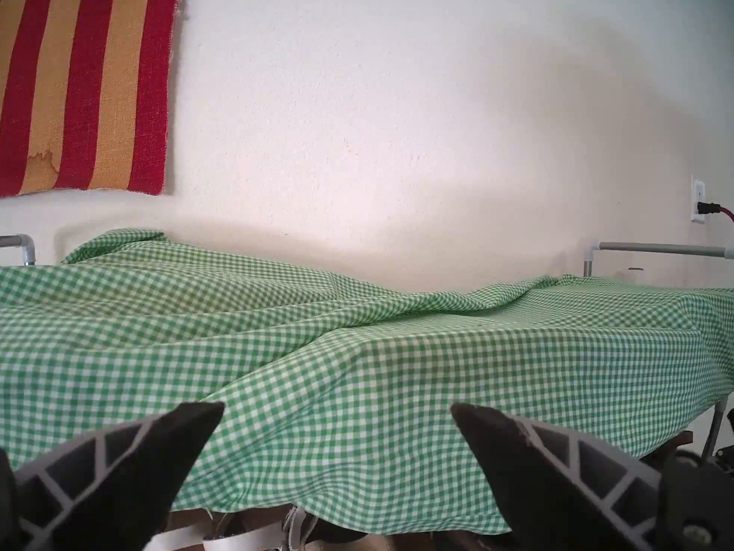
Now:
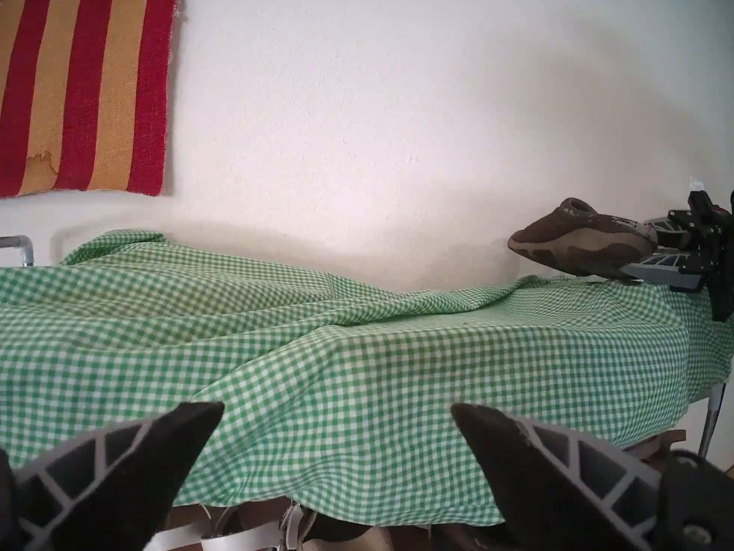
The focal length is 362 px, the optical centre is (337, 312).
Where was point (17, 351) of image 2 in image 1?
[14, 352]
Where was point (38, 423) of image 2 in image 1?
[37, 427]
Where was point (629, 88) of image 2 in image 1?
[631, 87]
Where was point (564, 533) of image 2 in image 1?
on the gripper
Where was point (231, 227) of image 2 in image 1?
[233, 226]
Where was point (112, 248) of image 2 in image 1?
[113, 247]
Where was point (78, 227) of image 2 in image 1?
[79, 226]
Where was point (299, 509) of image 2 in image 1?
[303, 512]
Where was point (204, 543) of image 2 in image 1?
[206, 544]
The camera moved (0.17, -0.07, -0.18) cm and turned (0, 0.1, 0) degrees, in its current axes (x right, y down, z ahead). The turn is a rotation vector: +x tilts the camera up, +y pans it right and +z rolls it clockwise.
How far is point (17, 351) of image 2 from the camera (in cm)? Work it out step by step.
In image 1: (14, 352)
Lens distortion: too large to triangulate
Depth by eye: about 15.6 cm
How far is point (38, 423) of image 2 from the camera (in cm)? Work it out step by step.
In image 1: (37, 427)
Lens distortion: too large to triangulate
Depth by eye: about 15.9 cm
